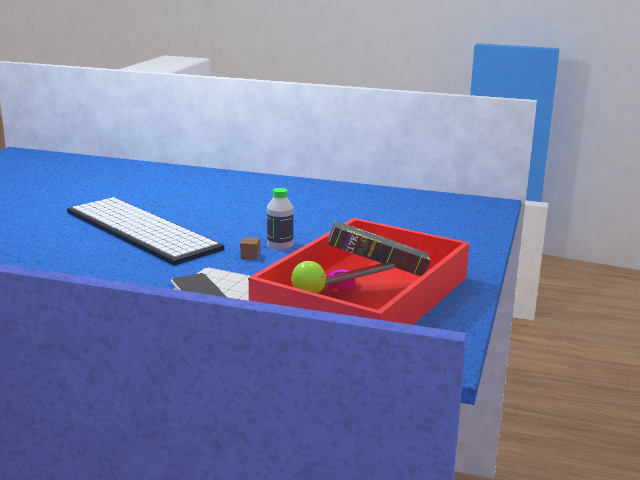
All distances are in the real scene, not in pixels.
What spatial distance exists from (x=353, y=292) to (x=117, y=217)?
2.101ft

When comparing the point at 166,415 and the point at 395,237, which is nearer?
the point at 166,415

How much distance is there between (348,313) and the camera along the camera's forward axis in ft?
4.461

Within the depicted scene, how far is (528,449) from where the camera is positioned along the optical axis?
2579mm

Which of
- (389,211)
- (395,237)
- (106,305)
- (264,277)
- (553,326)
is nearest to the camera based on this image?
(106,305)

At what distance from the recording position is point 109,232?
184.7 centimetres

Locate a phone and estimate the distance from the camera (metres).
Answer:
(358,273), 1.513 metres

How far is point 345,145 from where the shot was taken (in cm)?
222.3

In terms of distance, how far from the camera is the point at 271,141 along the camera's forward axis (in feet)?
7.484

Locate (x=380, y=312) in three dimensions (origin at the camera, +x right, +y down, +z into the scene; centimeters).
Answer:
(9.7, 11.6, 133.1)

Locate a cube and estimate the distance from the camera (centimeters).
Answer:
[250,248], 171.8 centimeters

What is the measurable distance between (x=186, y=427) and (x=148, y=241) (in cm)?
85.2

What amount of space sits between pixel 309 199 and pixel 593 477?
120.9 centimetres

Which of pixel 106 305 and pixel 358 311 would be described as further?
pixel 358 311

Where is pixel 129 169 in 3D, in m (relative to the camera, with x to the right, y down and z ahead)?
(-0.534, -0.198, 2.331)

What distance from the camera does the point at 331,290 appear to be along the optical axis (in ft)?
5.187

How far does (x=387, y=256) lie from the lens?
5.138 ft

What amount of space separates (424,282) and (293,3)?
9.998 ft

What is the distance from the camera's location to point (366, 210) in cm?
203.6
